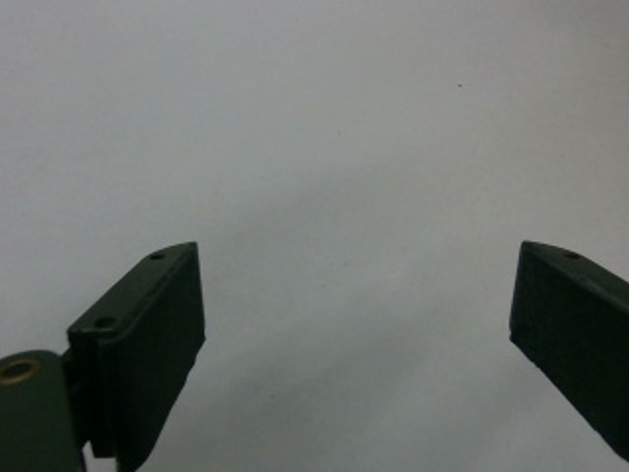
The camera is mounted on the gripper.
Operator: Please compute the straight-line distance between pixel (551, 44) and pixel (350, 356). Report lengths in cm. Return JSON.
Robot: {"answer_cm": 20.7}
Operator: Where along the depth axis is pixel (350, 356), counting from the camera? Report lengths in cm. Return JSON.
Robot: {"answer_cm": 13.5}
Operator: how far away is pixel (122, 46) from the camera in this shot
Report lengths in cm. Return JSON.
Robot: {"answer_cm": 21.9}
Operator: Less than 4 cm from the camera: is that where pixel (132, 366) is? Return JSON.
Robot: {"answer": false}
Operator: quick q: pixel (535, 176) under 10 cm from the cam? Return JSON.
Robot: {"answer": false}
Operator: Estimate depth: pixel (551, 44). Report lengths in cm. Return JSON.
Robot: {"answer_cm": 22.8}
